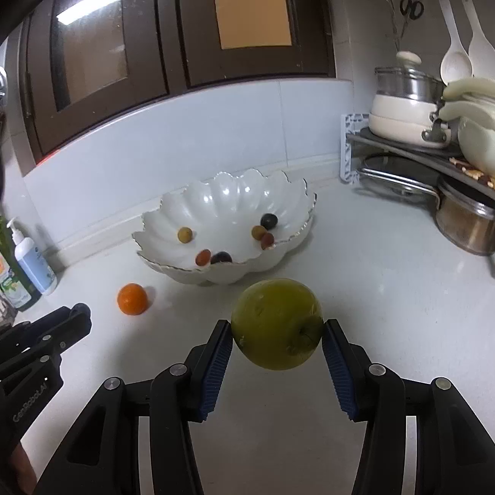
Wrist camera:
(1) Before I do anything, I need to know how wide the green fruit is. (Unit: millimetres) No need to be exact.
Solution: Something like 44 mm.
